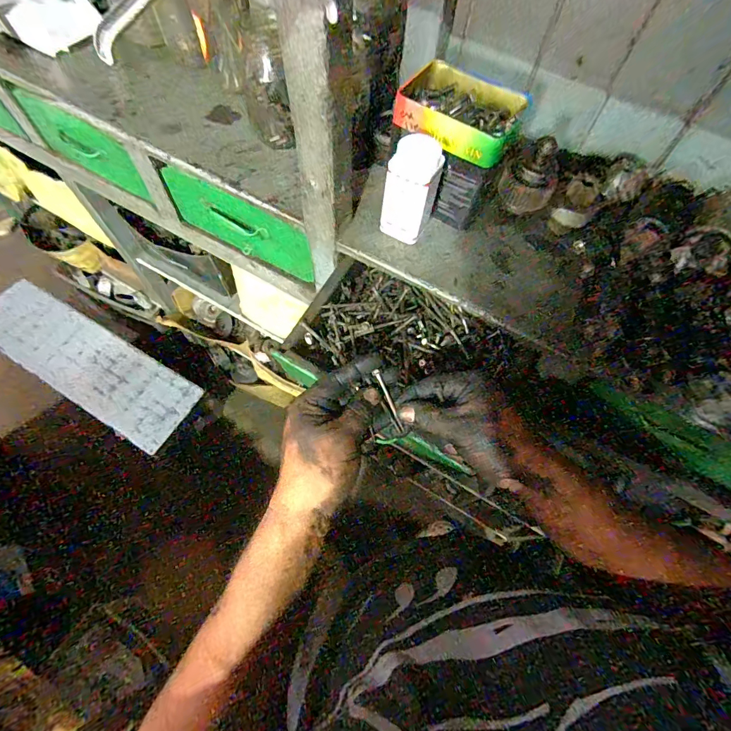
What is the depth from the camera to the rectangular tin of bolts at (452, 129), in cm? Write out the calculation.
Edge pixels: (400, 87), (513, 136)
Actual span parallel to the image plane ≈ 13.3 cm
Span in the image = sqrt((513 - 400)^2 + (136 - 87)^2) = 123 px
Focal length ≈ 400 px
Depth = focal length * actual span / span in the image = 400 * 13.3 / 123 = 43.3 cm
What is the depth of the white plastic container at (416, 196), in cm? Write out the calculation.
Edge pixels: (423, 134), (397, 240)
Actual span parallel to the image plane ≈ 12.1 cm
Span in the image = sqrt((423 - 397)^2 + (240 - 134)^2) = 109 px
Depth = focal length * actual span / span in the image = 400 * 12.1 / 109 = 44.4 cm
